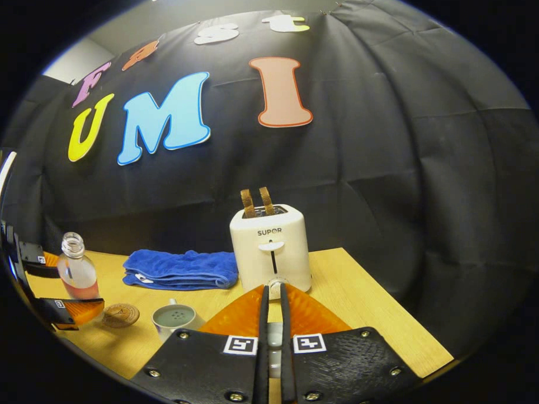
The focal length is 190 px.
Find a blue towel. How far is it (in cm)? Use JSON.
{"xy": [157, 270], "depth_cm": 38.5}
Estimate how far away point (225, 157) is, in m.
0.490
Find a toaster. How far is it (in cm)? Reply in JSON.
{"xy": [269, 240], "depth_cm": 27.6}
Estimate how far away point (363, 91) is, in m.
0.437
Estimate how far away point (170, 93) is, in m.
0.456
